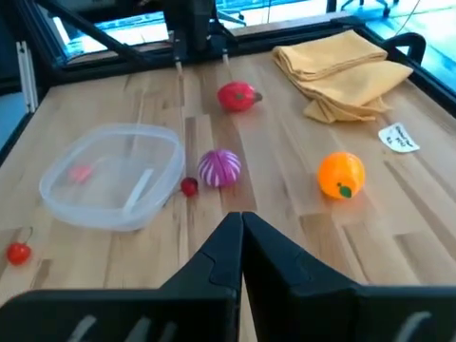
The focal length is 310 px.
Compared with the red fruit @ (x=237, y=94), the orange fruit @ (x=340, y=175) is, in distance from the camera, closer.
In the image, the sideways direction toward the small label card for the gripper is right.
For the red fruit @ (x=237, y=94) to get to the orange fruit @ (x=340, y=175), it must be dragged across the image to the right.
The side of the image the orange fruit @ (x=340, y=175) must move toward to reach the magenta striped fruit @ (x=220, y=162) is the left.
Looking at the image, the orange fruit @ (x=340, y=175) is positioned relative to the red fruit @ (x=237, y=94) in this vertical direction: down.
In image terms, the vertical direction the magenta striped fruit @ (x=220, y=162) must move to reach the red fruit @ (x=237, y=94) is up.
